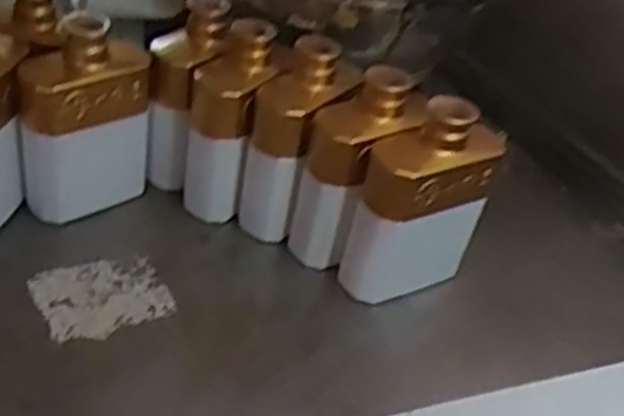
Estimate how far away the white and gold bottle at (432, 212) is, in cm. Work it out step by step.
Edges: (452, 95), (376, 304)
Physical size ≈ 17.9 cm
Apparent size = √((452 - 376)² + (304 - 95)²) = 222 px
Focal length ≈ 740 px
Depth = focal length · physical size / apparent size = 740 · 17.9 / 222 = 59.7 cm
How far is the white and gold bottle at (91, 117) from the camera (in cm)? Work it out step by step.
Edges: (80, 10), (91, 215)
Physical size ≈ 17.8 cm
Apparent size = √((91 - 80)² + (215 - 10)²) = 205 px
Depth = focal length · physical size / apparent size = 740 · 17.8 / 205 = 64.3 cm
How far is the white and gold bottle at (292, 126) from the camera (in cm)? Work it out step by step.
Edges: (335, 41), (243, 231)
Physical size ≈ 18.3 cm
Apparent size = √((335 - 243)² + (231 - 41)²) = 211 px
Depth = focal length · physical size / apparent size = 740 · 18.3 / 211 = 64.2 cm
